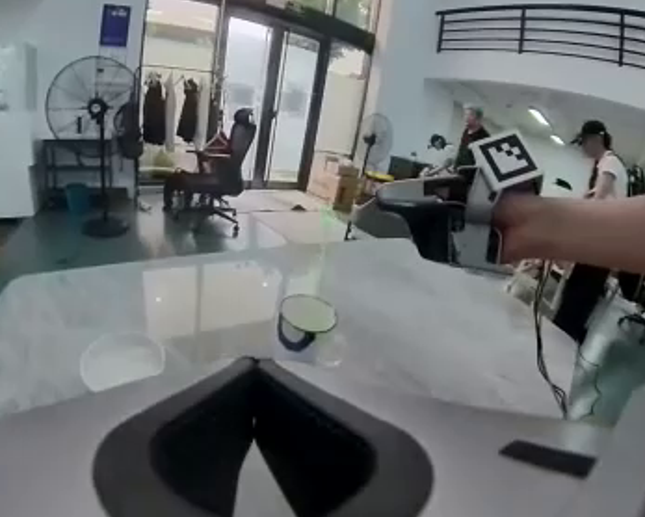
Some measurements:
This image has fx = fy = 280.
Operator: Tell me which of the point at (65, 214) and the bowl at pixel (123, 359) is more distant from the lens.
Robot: point at (65, 214)
